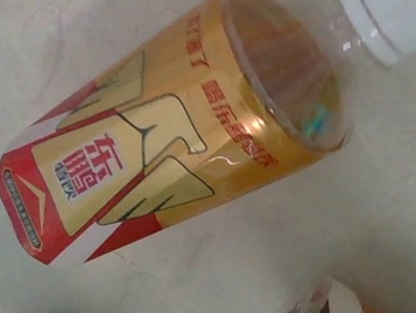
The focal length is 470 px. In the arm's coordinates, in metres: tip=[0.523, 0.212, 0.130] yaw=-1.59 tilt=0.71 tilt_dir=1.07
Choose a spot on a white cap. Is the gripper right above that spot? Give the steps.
White cap: at (386, 0)
Where the gripper would land: (356, 170)
Error right in the picture ≈ 0.020 m
Error up in the picture ≈ 0.058 m
Picture right, in the arm's axes = (cos(yaw), sin(yaw)) = (cos(-1.59), sin(-1.59)) = (-0.019, -1.000)
Picture up, in the arm's axes = (-sin(yaw), cos(yaw)) = (1.000, -0.019)
Move = error right × picture right + error up × picture up = 0.020 × (-0.019, -1.000) + 0.058 × (1.000, -0.019) = (0.058, -0.021) m
Target = tip + move = (0.523, 0.212) + (0.058, -0.021) = (0.581, 0.191) m
Distance to move = √(0.058² + (-0.021)²) = 0.062 m
Lined up (within 0.02 m)? 0.062 ≥ 0.02, so no
